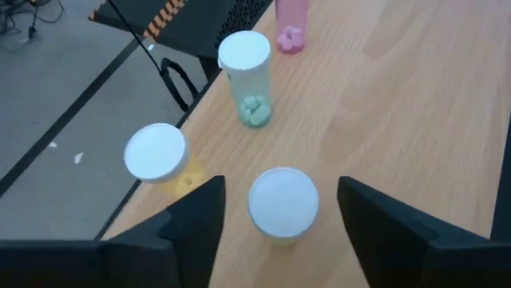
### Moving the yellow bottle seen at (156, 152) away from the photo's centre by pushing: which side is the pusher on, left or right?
right

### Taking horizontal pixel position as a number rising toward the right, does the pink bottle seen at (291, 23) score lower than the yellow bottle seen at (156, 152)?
no

